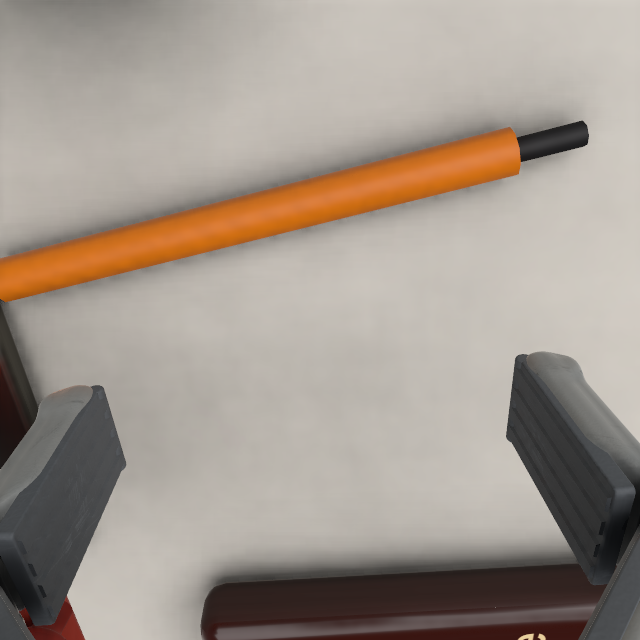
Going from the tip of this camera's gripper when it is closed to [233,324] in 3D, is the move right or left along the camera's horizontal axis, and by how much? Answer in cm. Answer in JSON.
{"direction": "left", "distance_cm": 2.8}

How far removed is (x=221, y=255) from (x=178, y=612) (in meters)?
0.18

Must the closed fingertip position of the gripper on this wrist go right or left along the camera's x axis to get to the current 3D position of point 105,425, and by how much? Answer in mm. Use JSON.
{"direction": "left", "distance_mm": 48}

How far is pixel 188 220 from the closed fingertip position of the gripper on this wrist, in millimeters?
68

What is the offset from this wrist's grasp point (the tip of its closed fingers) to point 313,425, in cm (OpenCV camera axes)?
(-0.1, 1.8, 7.5)

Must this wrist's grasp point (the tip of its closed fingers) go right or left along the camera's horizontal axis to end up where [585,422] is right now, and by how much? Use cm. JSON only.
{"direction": "right", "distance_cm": 5.2}

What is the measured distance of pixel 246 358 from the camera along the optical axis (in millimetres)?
195

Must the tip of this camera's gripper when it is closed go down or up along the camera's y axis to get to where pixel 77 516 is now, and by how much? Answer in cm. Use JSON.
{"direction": "down", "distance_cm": 1.8}

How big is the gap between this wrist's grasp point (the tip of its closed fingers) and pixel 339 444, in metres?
0.08

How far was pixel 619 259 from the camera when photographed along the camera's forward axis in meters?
0.18

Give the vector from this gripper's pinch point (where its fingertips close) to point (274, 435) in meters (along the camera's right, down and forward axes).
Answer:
(-0.016, 0.023, 0.077)

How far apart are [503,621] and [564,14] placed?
21.8cm

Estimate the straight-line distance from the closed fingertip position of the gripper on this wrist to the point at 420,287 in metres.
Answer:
0.07

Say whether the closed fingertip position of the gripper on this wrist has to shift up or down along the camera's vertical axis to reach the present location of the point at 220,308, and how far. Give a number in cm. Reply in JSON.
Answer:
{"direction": "up", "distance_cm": 2.6}

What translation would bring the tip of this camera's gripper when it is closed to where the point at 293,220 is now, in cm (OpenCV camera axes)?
(-0.6, -5.1, 2.4)

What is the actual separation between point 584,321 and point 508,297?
30mm

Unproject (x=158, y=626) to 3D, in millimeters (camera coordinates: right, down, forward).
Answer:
(-77, 147, 263)

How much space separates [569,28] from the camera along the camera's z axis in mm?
149

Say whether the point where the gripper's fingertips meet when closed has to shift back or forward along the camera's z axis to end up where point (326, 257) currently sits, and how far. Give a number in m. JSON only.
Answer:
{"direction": "forward", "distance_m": 0.044}

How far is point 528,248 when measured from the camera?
17.8cm
